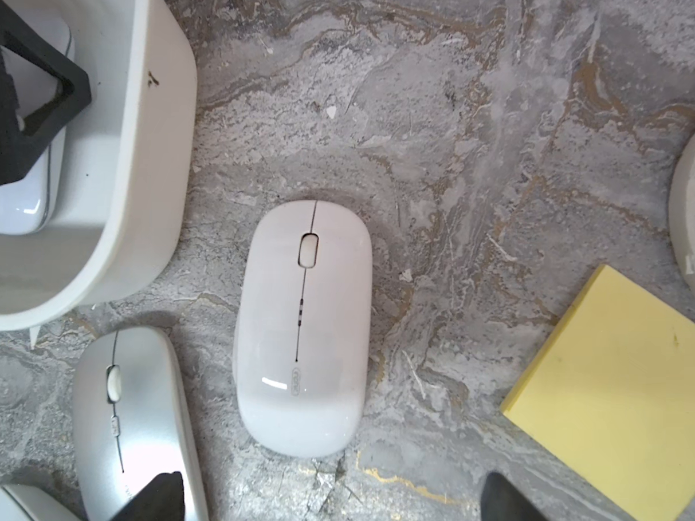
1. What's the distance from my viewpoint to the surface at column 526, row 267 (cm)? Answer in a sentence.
The surface at column 526, row 267 lies at roughly 18 centimeters from the camera.
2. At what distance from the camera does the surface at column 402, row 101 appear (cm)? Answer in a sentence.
The surface at column 402, row 101 sits 20 centimeters from the camera.
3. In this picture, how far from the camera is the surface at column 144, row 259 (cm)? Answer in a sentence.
The camera is separated from the surface at column 144, row 259 by 17 centimeters.
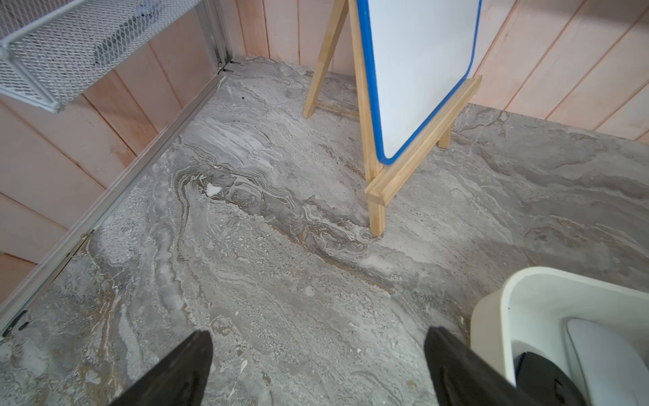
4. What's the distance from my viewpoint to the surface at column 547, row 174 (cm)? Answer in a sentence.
The surface at column 547, row 174 lies at roughly 32 centimeters from the camera.
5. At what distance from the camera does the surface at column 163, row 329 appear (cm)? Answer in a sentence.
The surface at column 163, row 329 sits 22 centimeters from the camera.
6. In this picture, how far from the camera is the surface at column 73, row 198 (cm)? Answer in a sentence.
The camera is separated from the surface at column 73, row 198 by 31 centimeters.
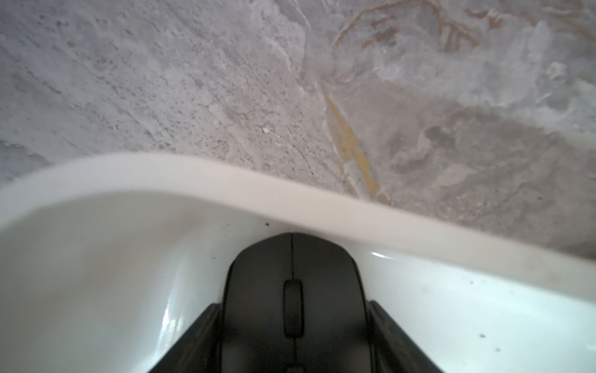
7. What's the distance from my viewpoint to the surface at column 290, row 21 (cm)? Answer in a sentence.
The surface at column 290, row 21 lies at roughly 9 centimeters from the camera.
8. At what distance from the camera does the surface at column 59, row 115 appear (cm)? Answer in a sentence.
The surface at column 59, row 115 sits 10 centimeters from the camera.
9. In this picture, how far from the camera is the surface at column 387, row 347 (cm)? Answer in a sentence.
The camera is separated from the surface at column 387, row 347 by 7 centimeters.
